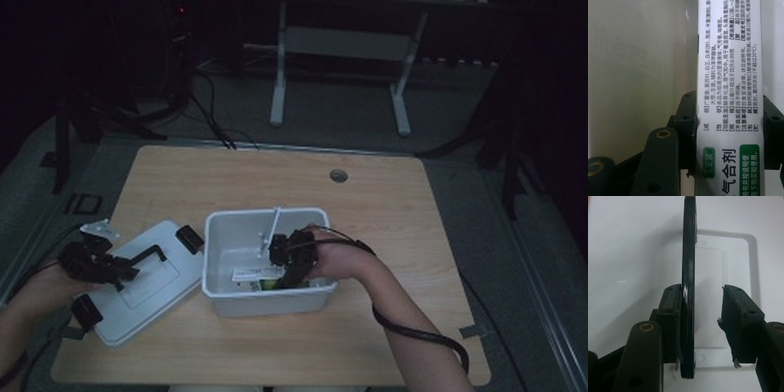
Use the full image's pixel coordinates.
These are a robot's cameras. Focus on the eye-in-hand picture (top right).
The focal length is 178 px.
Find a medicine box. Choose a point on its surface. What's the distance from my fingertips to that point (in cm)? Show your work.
Where the fingertips would meet: pixel (719, 108), depth ≈ 11.2 cm
Medicine box: pixel (729, 82), depth ≈ 8.1 cm
Ahead = object depth - fingertip depth = 8.1 - 11.2 = -3.1 cm
Right of the fingertips ≈ 0.2 cm
Down from the fingertips ≈ -1.4 cm
Total distance = sqrt(ahead^2 + right^2 + down^2) = sqrt((-3.1)^2 + 0.2^2 + (-1.4)^2) = 3.4 cm
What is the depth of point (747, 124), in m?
0.08
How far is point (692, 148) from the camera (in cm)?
7.9
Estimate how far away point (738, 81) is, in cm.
8.1
